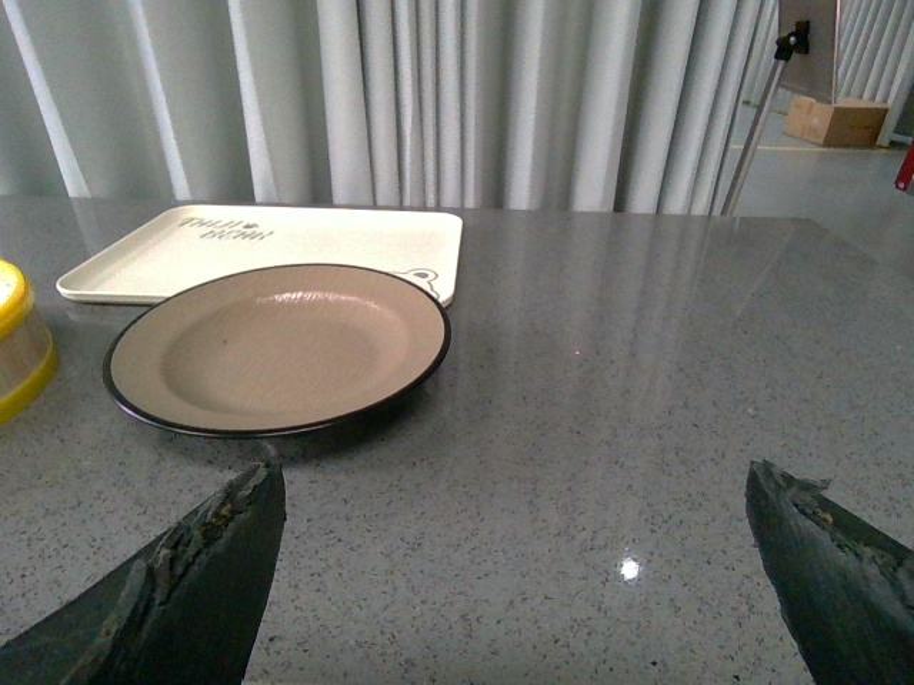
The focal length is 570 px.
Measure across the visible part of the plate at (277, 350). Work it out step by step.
Physical span ≈ 21.8 cm
Edges: (105, 367), (449, 334)
Span in pixels = sqrt((449 - 105)^2 + (367 - 334)^2) = 346 px
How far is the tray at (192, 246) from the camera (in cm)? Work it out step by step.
Physical span ≈ 38.4 cm
Edges: (99, 253), (457, 255)
Span in pixels = sqrt((457 - 99)^2 + (255 - 253)^2) = 358 px
Distance = focal length * physical span / span in pixels = 570 * 38.4 / 358 = 61.1 cm
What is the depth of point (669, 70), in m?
0.71
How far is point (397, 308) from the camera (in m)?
0.44
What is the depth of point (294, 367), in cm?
40.2
